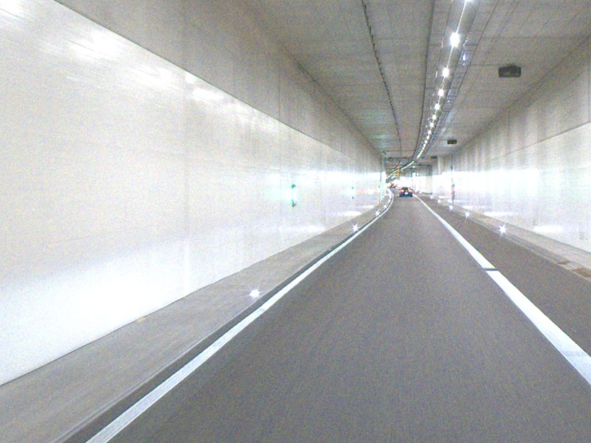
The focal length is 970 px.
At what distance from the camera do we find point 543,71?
29343mm

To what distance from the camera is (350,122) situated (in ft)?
165

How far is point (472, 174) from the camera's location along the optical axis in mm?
68259

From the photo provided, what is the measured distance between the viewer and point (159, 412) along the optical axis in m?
6.92

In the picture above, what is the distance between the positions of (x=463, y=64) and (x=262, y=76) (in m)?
7.81

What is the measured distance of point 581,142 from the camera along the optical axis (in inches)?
955

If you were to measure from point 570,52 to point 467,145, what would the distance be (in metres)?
48.3

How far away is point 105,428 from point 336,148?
1343 inches

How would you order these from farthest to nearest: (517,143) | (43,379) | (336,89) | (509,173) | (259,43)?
(509,173) > (517,143) > (336,89) > (259,43) > (43,379)

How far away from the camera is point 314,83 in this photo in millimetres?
31642

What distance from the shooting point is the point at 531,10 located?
19262 millimetres

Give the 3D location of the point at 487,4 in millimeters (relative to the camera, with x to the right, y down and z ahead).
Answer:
(3597, -3909, 18003)

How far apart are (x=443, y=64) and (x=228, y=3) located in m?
11.9

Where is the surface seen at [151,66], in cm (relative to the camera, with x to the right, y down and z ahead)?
(-173, -179, 1200)

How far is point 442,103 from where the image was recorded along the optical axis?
39886 mm

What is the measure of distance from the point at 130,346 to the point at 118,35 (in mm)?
3239

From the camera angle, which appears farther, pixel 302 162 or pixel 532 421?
pixel 302 162

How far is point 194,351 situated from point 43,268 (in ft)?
5.41

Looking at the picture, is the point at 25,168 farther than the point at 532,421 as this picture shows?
Yes

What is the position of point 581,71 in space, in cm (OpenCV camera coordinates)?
(724, -363, 2403)

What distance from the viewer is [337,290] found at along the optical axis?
1501 centimetres

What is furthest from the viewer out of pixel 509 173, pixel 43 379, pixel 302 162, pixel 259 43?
pixel 509 173

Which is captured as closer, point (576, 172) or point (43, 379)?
point (43, 379)
